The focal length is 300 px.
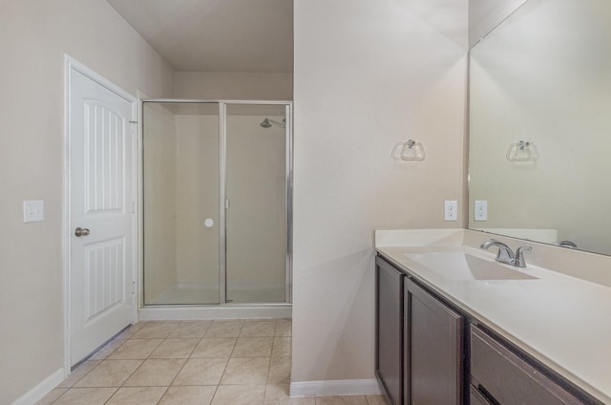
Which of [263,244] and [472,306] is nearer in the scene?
[472,306]

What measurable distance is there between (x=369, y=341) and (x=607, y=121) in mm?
1457

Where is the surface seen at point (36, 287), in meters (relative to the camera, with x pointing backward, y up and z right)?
(-1.70, -0.48, -1.52)

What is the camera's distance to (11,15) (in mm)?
1546

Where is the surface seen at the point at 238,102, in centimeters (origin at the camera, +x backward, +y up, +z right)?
(-302, 100, -67)

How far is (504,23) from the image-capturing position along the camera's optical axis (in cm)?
150

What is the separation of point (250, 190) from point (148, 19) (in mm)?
1749

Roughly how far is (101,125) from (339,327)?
225 centimetres

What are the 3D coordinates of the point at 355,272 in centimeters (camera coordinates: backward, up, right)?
(-176, -41, 29)

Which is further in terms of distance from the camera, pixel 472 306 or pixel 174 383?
pixel 174 383

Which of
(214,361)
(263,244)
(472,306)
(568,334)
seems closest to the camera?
(568,334)

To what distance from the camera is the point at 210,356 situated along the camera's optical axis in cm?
218

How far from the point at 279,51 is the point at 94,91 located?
5.80 feet

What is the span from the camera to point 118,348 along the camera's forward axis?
231 cm

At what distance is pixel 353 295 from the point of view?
176 centimetres

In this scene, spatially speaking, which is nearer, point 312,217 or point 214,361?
point 312,217

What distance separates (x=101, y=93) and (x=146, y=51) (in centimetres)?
100

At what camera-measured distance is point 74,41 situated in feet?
6.59

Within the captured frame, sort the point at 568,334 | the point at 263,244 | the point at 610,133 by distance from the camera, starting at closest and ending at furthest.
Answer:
1. the point at 568,334
2. the point at 610,133
3. the point at 263,244

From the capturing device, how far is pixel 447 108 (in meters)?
1.77

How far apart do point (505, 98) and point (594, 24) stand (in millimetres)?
462

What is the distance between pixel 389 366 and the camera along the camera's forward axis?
1.48 m

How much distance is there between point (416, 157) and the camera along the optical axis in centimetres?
176
